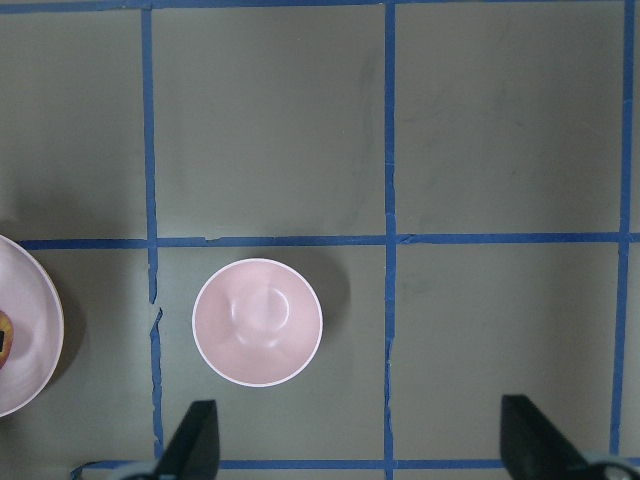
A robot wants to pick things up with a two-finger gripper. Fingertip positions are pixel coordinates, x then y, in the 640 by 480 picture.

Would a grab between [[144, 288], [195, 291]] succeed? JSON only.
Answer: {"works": false, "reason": "misses"}

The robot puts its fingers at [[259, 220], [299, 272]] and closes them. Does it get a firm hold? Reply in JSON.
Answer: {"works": false, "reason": "finger_hits_object"}

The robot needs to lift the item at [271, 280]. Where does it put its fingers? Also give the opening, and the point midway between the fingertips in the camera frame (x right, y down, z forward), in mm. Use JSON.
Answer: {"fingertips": [[279, 326], [323, 352]], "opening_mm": 50, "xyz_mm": [-19, 96, 455]}

